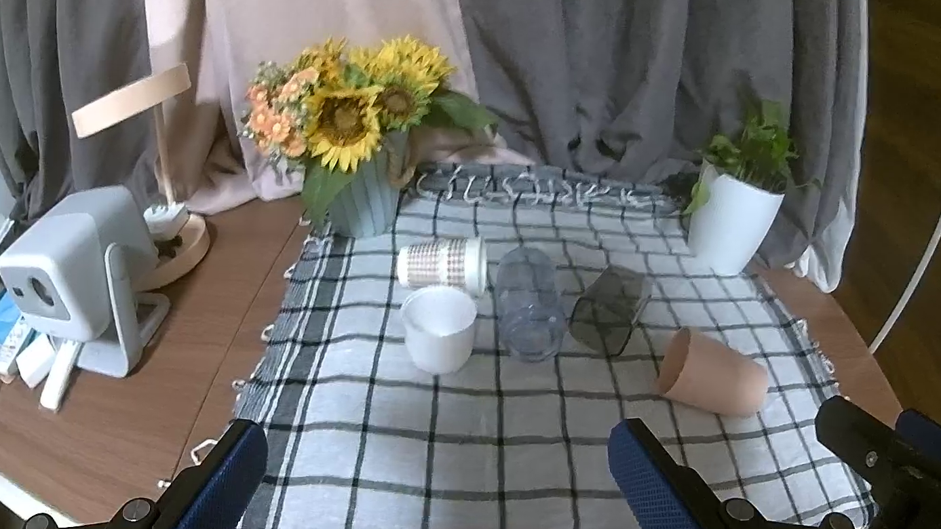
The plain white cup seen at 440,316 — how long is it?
about 0.085 meters
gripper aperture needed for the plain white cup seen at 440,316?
about 0.060 meters
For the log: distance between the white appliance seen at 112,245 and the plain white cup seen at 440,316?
about 0.355 meters
